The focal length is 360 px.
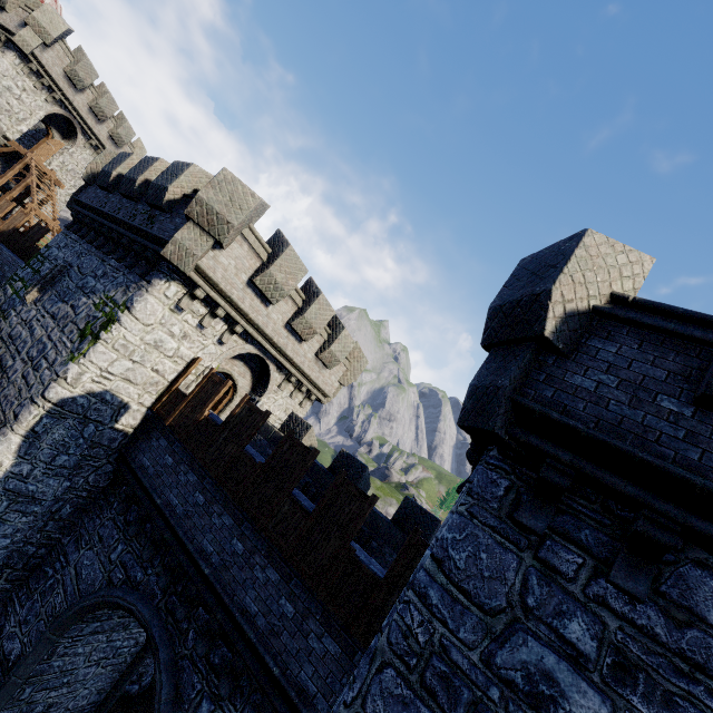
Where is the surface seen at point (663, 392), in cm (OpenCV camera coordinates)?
(358, 42, 416)

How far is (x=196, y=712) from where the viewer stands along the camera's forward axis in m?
7.50

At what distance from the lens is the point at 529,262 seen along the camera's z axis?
5.88 m

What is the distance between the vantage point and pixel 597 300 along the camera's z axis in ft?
16.2

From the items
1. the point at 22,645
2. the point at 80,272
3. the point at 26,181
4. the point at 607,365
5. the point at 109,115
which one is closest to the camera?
the point at 607,365

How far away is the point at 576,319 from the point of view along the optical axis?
4.81 m

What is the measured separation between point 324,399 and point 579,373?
47.5ft

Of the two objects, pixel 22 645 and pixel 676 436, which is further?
pixel 22 645

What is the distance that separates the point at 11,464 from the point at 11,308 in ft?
23.7

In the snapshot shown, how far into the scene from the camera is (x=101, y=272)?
12.2 metres

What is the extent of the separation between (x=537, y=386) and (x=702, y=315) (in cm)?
214

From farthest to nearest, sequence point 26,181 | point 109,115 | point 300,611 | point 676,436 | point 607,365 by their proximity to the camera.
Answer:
point 109,115, point 26,181, point 300,611, point 607,365, point 676,436

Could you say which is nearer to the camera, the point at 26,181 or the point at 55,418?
the point at 55,418

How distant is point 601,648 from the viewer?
12.0ft

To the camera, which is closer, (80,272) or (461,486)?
(461,486)

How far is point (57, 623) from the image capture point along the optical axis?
9461 millimetres

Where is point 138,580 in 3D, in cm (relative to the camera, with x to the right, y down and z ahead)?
(-581, 599, 951)

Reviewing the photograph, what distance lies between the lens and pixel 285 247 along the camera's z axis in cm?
1219

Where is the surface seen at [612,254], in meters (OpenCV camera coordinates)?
(3.65, -1.46, 5.09)

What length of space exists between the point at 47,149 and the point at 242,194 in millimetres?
29015

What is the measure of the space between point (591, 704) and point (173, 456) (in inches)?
416

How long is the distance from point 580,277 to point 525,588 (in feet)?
13.1

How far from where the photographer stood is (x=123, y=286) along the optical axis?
11148 mm
